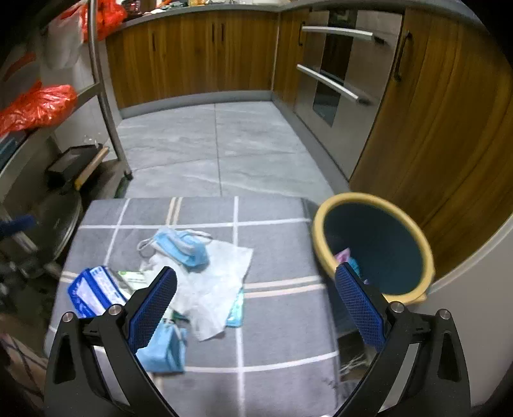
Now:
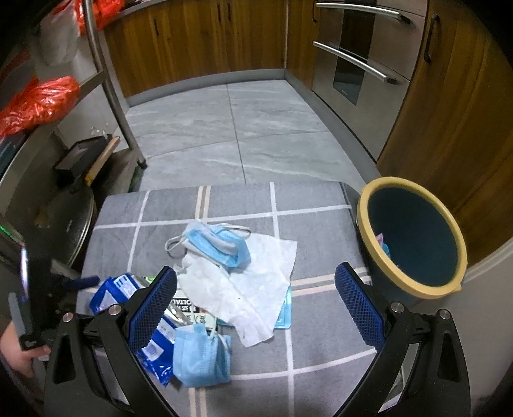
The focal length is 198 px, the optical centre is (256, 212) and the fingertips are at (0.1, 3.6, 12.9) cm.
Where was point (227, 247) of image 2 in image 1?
[186, 248]
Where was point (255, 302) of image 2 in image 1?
[208, 299]
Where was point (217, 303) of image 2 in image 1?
[174, 296]
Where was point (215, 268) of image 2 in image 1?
[177, 267]
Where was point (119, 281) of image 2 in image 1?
[95, 271]
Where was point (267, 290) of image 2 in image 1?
[220, 289]
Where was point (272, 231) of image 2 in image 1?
[231, 239]
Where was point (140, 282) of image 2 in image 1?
[113, 274]
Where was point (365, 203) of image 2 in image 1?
[323, 215]
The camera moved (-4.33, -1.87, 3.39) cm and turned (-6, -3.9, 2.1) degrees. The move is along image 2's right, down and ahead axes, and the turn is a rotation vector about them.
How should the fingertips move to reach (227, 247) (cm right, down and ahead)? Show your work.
Match in image 1: (186, 248)
Lens distortion: too large to triangulate
Depth by eye ≈ 25.1 cm
Right of the camera ≈ -3.8 cm
Down from the camera ≈ 4.6 cm
Offset = (right, down, depth) − fingertips = (-3.8, 4.6, 25.1) − (0.1, 3.6, 12.9) = (-3.9, 1.0, 12.2) cm
Between the fingers? no
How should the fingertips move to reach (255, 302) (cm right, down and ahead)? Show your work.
Match in image 1: (208, 299)
Lens distortion: too large to triangulate
Depth by eye ≈ 24.0 cm
Right of the camera ≈ -0.2 cm
Down from the camera ≈ 11.8 cm
Offset = (right, down, depth) − fingertips = (-0.2, 11.8, 24.0) − (0.1, 3.6, 12.9) = (-0.3, 8.2, 11.1) cm
Between the fingers? no
